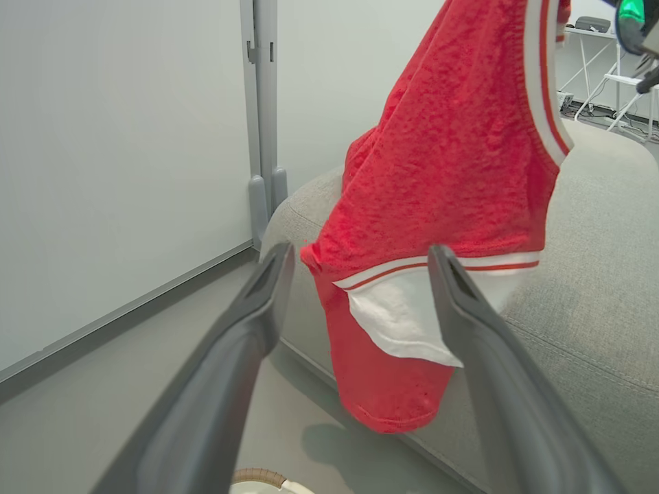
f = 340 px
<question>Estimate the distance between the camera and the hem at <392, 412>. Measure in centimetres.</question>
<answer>34.1cm</answer>
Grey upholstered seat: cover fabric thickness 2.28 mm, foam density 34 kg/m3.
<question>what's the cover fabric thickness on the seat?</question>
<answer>2.28 mm</answer>
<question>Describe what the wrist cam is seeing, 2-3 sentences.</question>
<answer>A red garment with white trim hangs in front of a rounded grey upholstered seat, with the two dark gripper fingers in the foreground. Pale panels stand on the left over a smooth grey floor. Some white-legged furniture and cables are visible at the upper right.</answer>
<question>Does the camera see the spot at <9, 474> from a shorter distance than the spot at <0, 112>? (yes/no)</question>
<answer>No</answer>
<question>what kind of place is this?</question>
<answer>indoor room with pale panels</answer>
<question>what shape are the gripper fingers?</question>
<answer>They are long and narrow, tapering towards the tips.</answer>
